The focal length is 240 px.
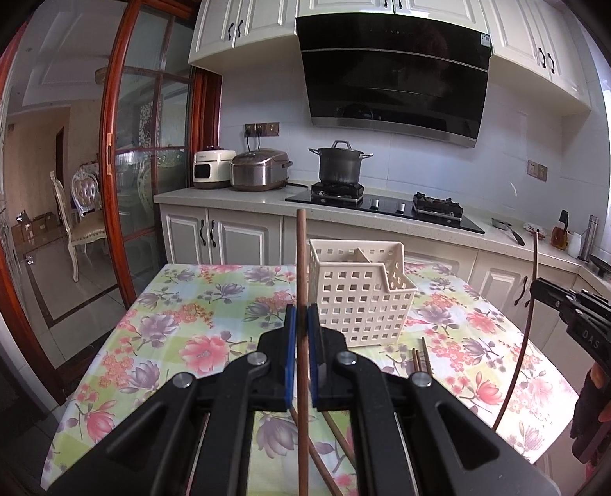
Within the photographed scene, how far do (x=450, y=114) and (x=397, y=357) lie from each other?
45.39 inches

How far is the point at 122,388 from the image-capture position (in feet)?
0.69

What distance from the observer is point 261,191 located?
1.16 meters

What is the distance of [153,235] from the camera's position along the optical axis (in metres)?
1.35

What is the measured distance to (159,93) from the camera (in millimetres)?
1063

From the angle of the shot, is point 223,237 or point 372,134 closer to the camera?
point 223,237

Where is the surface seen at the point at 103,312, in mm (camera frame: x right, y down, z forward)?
(-1548, 489, 1318)

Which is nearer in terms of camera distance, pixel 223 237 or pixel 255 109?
pixel 223 237

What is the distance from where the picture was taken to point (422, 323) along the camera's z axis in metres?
0.41

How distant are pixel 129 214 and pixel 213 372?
4.270 ft

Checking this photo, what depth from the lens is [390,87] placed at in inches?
36.06

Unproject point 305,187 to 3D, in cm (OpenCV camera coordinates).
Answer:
(0.2, -34.1, 133.1)

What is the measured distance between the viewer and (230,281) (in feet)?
1.70

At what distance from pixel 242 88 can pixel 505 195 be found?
71.51 inches

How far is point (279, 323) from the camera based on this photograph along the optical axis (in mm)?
399

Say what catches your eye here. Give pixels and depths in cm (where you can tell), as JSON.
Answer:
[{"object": "pot", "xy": [340, 163], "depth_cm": 98.9}, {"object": "glass sliding door", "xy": [146, 152]}, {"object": "white perforated utensil basket", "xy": [360, 297], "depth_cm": 30.6}, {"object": "rice cooker", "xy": [258, 169], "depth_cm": 112.6}, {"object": "floral cloth", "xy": [193, 320], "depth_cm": 37.9}, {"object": "brown chopstick", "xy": [301, 269]}]

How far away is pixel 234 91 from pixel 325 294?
166.2 centimetres

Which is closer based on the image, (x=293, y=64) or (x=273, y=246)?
(x=273, y=246)
